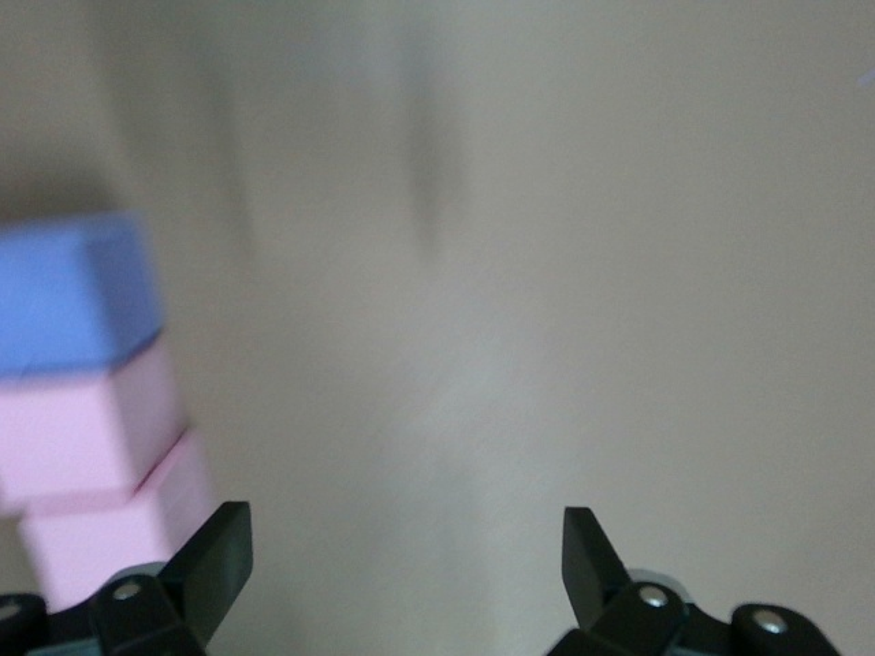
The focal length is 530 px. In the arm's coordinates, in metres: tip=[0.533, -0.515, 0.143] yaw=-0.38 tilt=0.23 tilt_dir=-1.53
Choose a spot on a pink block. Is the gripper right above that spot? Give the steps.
Pink block: at (84, 436)
Spot straight below the gripper: (399, 368)
Offset right in the picture ≈ -0.147 m
Offset up in the picture ≈ -0.006 m
Picture right, in the arm's axes = (cos(yaw), sin(yaw)) = (cos(-0.38), sin(-0.38)) = (0.929, -0.371)
Picture up, in the arm's axes = (-sin(yaw), cos(yaw)) = (0.371, 0.929)
Move = offset right × picture right + offset up × picture up = -0.147 × (0.929, -0.371) + (-0.006) × (0.371, 0.929) = (-0.139, 0.049) m
Goal = tip + move = (0.533, -0.515) + (-0.139, 0.049) = (0.394, -0.466) m
Distance to move = √((-0.139)² + 0.049²) = 0.147 m
Lined up (within 0.02 m)? 0.147 ≥ 0.02, so no
